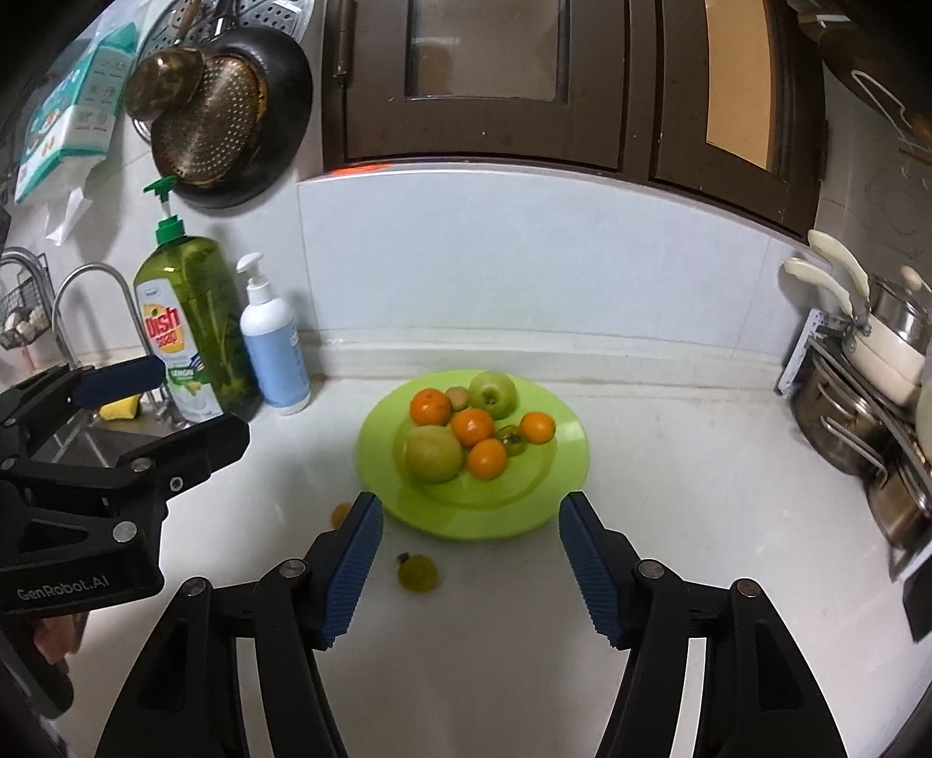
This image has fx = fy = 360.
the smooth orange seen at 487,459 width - 0.038 m
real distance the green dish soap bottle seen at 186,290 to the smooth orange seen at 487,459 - 0.336 m
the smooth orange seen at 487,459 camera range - 0.311 m
